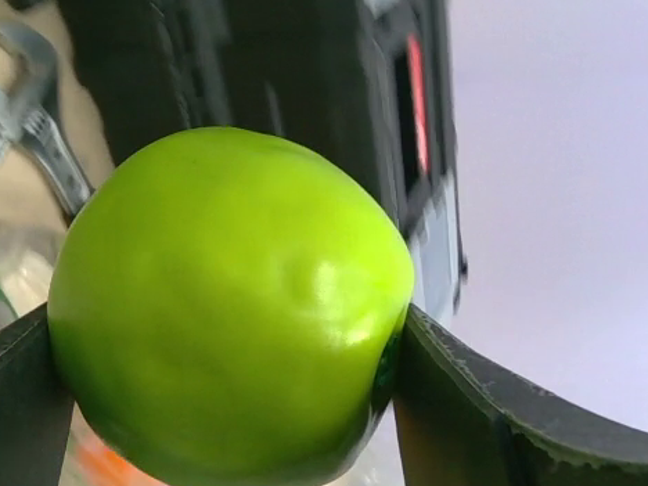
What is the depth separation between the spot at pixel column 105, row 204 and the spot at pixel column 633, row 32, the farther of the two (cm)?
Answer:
77.8
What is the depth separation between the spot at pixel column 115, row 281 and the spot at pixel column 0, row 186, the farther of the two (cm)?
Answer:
23.7
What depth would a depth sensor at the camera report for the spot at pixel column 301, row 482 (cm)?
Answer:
11.7
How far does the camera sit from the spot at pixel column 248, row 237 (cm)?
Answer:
10.4
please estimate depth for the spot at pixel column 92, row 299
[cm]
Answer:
10.5
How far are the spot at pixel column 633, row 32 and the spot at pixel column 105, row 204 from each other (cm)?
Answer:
96.5
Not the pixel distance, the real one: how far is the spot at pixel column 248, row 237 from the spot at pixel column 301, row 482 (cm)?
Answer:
5.0
